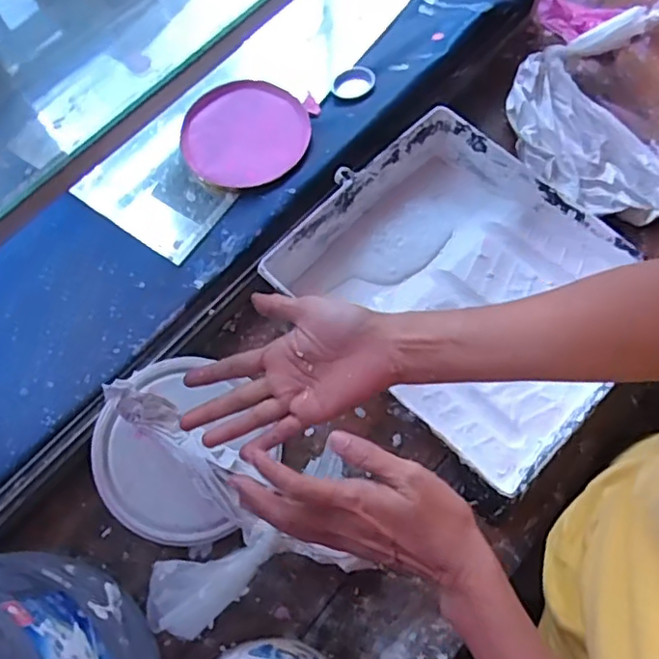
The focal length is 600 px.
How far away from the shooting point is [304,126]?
2.318 feet

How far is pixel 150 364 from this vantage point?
0.61m

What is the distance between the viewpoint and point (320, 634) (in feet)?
1.86

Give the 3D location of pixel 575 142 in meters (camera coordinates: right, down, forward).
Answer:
(0.288, -0.219, 0.703)

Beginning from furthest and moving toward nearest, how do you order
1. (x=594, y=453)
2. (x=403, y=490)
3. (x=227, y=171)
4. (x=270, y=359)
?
(x=227, y=171)
(x=594, y=453)
(x=270, y=359)
(x=403, y=490)

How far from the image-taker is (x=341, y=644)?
1.854ft

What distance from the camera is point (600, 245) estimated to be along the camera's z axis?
2.092 feet

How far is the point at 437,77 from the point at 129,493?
22.72 inches

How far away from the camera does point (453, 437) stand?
593 mm

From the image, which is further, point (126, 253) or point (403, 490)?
point (126, 253)

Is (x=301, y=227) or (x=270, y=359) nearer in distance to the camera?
(x=270, y=359)

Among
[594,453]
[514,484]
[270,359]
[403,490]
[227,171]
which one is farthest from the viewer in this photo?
[227,171]

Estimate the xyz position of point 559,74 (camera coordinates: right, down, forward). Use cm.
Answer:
(28.1, -31.2, 73.4)

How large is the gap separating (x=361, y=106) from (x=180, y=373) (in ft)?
1.22

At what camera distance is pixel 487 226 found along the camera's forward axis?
2.256ft

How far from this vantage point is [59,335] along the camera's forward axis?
639 millimetres

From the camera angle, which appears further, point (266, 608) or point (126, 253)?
point (126, 253)

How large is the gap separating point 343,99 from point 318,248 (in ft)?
0.61

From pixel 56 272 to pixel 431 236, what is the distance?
1.394ft

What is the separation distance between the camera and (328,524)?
1.280 ft

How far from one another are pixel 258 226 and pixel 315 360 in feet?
0.85

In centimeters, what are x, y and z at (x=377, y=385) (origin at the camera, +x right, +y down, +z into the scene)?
(3.5, 4.0, 42.9)

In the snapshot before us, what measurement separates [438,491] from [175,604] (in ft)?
0.89
